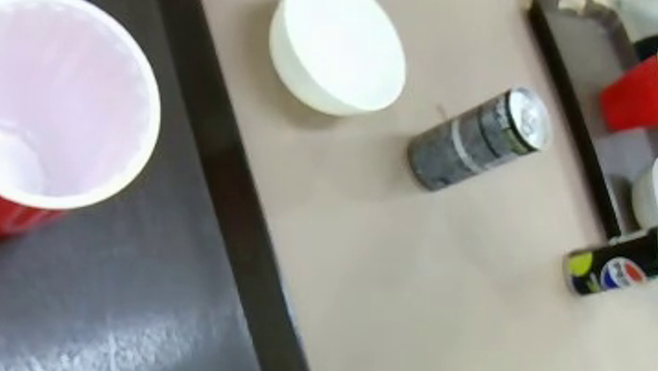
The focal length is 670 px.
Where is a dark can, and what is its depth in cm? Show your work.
Position in the image: (505, 128)
Endpoints: (466, 111), (492, 166)
Apparent span = sqrt((492 - 466)^2 + (166 - 111)^2) = 61 px
Real span ≈ 4.9 cm
Distance from the camera = focal length * real span / apparent span = 670 * 4.9 / 61 = 53.8 cm
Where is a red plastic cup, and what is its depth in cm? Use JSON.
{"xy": [43, 85], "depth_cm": 30.5}
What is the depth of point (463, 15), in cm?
68.4
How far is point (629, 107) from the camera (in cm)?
77.9
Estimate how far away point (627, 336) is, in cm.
78.0
